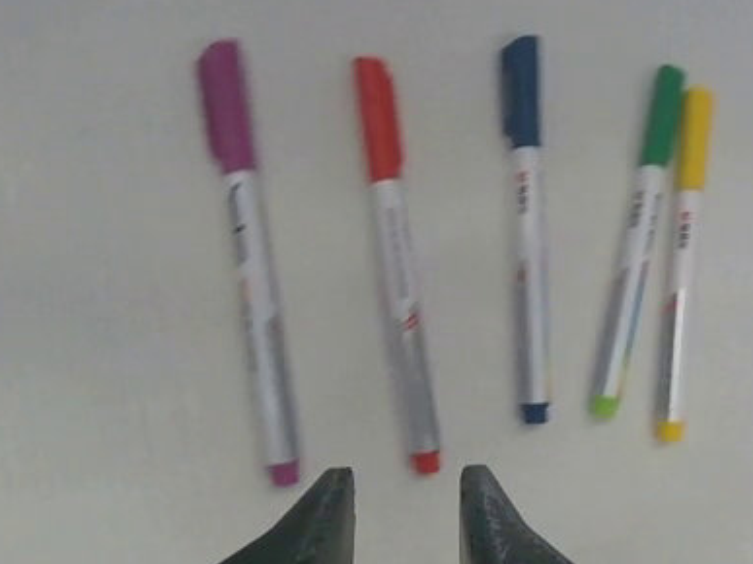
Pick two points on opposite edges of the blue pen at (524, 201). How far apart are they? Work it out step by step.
Real span: about 13.9 cm
Edge pixels: (518, 38), (533, 422)
Span in the image = sqrt((533 - 518)^2 + (422 - 38)^2) = 384 px
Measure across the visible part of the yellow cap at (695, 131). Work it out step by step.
Real span: about 4.2 cm
Edge pixels: (689, 190), (700, 87)
Span in the image = sqrt((700 - 689)^2 + (190 - 87)^2) = 104 px
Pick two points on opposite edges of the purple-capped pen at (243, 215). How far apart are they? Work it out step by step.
Real span: about 14.1 cm
Edge pixels: (216, 44), (287, 485)
Span in the image = sqrt((287 - 216)^2 + (485 - 44)^2) = 447 px
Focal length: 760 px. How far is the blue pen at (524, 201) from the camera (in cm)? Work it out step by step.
Distance from the camera = focal length * real span / span in the image = 760 * 13.9 / 384 = 27.5 cm
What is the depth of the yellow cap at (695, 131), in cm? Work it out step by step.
Distance from the camera = focal length * real span / span in the image = 760 * 4.2 / 104 = 30.7 cm
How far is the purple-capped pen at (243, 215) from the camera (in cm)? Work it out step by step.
Distance from the camera = focal length * real span / span in the image = 760 * 14.1 / 447 = 24.0 cm
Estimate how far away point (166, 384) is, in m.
0.235
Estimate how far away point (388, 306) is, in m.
0.258
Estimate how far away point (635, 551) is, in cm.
29.3
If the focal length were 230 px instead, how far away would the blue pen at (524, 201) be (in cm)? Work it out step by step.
Distance from the camera = focal length * real span / span in the image = 230 * 13.9 / 384 = 8.3 cm
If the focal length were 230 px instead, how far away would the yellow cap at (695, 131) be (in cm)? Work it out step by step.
Distance from the camera = focal length * real span / span in the image = 230 * 4.2 / 104 = 9.3 cm
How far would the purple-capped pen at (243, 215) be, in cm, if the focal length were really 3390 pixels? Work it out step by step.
Distance from the camera = focal length * real span / span in the image = 3390 * 14.1 / 447 = 106.9 cm
